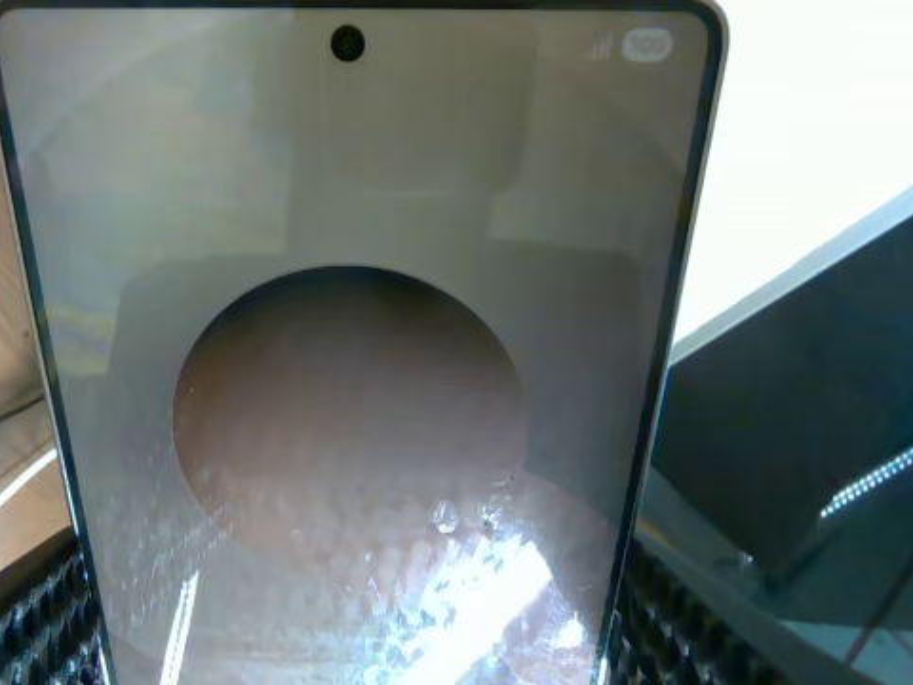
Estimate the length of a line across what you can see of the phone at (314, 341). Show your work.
Actual span ≈ 7.6 cm
Edges: (38, 341), (668, 341)
Span in the image = 668 - 38 = 630 px
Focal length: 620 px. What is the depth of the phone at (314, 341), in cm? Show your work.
Depth = focal length × actual span / span in the image = 620 × 7.6 / 630 = 7.5 cm
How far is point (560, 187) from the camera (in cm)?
6.8
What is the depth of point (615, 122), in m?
0.065
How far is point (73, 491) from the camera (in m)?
0.082
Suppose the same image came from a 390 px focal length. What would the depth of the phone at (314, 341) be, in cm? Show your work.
Depth = focal length × actual span / span in the image = 390 × 7.6 / 630 = 4.7 cm
